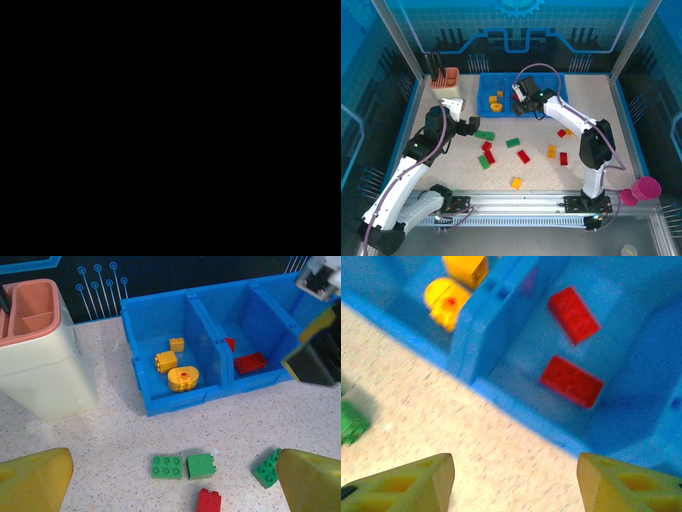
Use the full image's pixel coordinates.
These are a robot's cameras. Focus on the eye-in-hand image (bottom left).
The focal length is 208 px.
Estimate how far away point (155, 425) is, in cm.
39.5
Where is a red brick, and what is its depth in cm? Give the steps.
Pixel: (209, 501)
Opposite edges: (197, 500), (221, 500)
Span in the image = 221 - 197 = 24 px
Actual span: about 3.4 cm
Distance = focal length * actual span / span in the image = 208 * 3.4 / 24 = 29.5 cm
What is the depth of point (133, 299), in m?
0.43
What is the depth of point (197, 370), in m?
0.42
